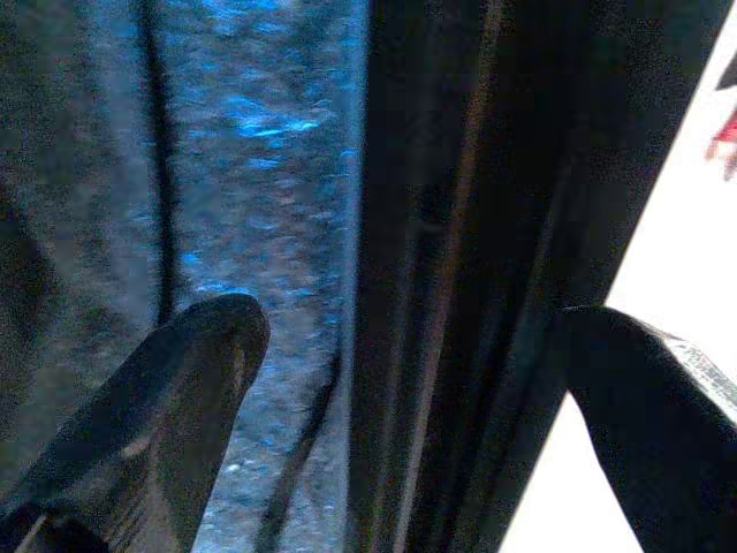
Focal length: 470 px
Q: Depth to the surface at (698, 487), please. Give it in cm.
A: 6.2 cm
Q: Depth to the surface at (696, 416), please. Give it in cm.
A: 6.2 cm
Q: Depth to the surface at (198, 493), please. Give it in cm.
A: 7.3 cm
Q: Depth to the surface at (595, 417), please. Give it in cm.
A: 8.6 cm
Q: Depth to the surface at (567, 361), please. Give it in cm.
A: 9.7 cm
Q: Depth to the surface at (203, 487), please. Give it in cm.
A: 7.5 cm
